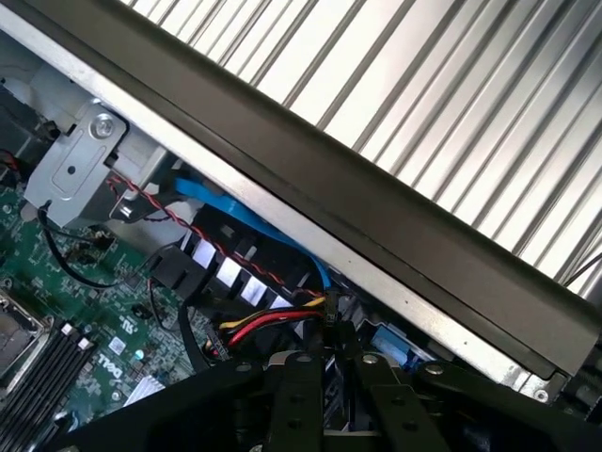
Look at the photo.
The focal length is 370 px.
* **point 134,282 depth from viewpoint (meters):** 0.331
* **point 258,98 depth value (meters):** 0.172
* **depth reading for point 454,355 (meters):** 0.150
